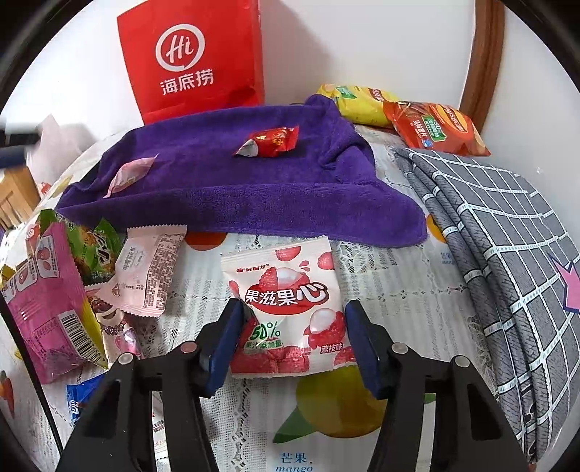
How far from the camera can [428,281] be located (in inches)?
5.23

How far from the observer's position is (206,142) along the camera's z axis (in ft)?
0.846

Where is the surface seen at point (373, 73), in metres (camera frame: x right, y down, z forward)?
(0.164, -0.357, 0.334)

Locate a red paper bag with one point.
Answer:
(192, 55)

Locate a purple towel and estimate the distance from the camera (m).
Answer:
[218,189], 0.137 m

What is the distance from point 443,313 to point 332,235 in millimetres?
95

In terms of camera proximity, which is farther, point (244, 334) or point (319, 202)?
point (319, 202)

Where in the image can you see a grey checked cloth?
[508,254]

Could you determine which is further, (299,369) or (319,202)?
(319,202)

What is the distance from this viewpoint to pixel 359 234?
0.149 meters

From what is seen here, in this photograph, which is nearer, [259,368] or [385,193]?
[259,368]

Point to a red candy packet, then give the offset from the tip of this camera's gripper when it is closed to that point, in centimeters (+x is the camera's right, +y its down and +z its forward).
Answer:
(270,142), offset (-2.6, -14.4, 8.1)

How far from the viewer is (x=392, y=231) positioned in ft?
0.475

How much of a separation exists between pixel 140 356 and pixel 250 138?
8.74 inches

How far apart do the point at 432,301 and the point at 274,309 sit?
10.2cm

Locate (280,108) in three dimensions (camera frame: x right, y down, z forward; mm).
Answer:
(-19, -190, 264)

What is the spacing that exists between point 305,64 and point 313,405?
19.51 inches

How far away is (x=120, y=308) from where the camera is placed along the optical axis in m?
0.101

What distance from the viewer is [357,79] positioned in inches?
13.73

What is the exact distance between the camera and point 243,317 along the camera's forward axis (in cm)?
10.4

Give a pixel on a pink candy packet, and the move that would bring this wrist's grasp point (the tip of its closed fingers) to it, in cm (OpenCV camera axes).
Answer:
(127, 176), offset (-18.7, -11.5, 5.8)

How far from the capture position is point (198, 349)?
70 millimetres

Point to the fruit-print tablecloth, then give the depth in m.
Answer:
[381,291], 0.130 m
